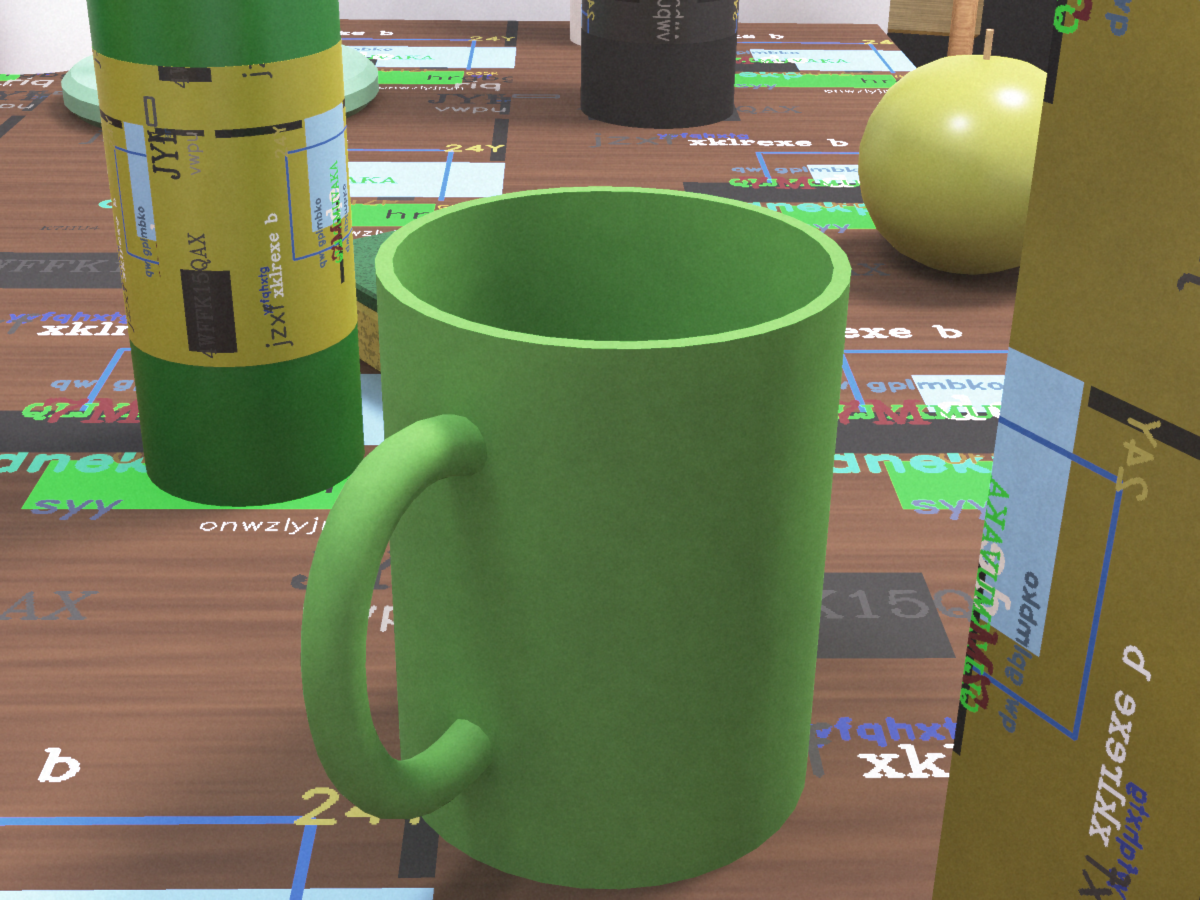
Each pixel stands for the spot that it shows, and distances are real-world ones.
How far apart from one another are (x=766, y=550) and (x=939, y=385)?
24.0 centimetres

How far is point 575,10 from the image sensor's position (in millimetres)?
914

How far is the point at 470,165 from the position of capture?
0.70 meters

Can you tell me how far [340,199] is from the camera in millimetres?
403

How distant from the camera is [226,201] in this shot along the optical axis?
0.38m

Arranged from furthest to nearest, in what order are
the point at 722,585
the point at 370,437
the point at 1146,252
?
the point at 370,437
the point at 722,585
the point at 1146,252

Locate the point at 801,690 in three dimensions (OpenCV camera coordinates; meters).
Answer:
(0.038, 0.045, 0.296)

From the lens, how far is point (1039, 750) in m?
0.23

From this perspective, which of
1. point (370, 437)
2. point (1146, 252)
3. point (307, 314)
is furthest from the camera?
point (370, 437)

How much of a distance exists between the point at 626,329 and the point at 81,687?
14.1cm

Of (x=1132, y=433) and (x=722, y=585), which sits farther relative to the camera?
(x=722, y=585)

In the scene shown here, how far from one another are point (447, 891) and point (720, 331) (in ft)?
0.39

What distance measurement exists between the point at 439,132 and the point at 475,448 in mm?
518

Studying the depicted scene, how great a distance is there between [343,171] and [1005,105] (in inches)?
9.73

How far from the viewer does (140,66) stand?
1.208 ft

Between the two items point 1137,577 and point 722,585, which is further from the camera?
point 722,585

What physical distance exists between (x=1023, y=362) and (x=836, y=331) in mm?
53

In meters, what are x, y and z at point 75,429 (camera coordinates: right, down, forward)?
(-0.151, -0.006, 0.457)

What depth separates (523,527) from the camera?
0.850 ft

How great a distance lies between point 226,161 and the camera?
37.6cm

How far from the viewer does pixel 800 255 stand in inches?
11.65

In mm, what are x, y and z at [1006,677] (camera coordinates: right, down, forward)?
(60, 34, 234)
